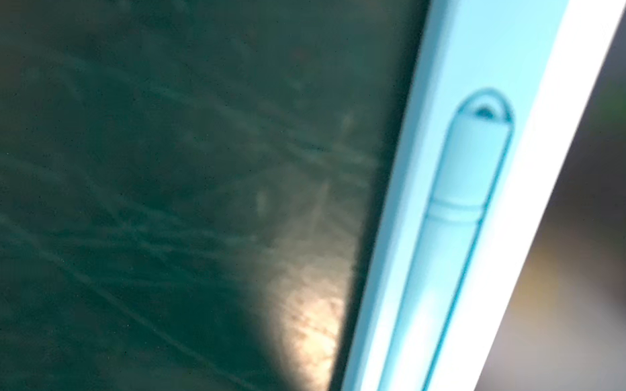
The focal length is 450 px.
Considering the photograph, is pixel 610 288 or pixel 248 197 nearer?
pixel 248 197

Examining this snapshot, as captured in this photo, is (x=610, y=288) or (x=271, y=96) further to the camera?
(x=610, y=288)

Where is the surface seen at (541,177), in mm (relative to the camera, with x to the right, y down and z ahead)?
(36, -2, 69)

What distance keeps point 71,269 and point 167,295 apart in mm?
12

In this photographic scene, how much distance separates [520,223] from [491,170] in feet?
0.042

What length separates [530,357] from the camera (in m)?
0.086

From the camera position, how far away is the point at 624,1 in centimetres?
6.3

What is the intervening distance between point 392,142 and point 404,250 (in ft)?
0.049

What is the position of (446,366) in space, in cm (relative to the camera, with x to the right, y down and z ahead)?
(2.4, 2.9, 7.8)

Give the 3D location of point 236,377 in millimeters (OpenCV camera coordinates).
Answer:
(-12, 27, 69)

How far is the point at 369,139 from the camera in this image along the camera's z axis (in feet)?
0.203

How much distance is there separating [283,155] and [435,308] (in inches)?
1.36

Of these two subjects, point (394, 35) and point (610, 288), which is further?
point (610, 288)

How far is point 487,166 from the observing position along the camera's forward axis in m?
0.064

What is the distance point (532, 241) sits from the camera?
0.246 ft

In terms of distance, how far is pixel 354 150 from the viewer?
0.202ft

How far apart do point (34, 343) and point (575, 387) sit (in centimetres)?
10.4

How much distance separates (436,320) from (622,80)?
0.145 feet

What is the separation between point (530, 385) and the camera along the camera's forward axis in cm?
9.0

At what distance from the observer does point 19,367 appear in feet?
0.197

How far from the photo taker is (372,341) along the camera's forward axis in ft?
0.233
